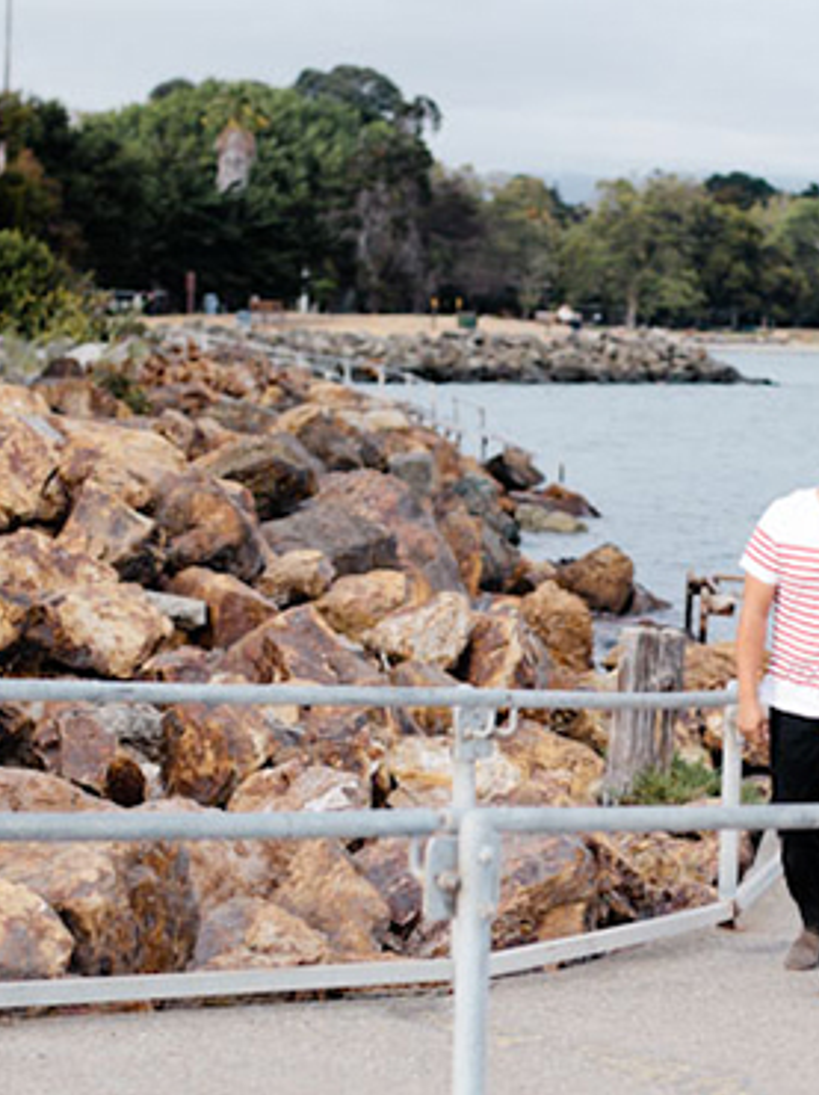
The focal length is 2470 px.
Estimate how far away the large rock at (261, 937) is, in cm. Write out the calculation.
Opposite edges: (194, 948), (330, 948)
Actual size ≈ 39.1 cm
Size in the image = 330 - 194 = 136 px
Depth = focal length * actual size / size in the image = 2470 * 39.1 / 136 = 710.1 cm
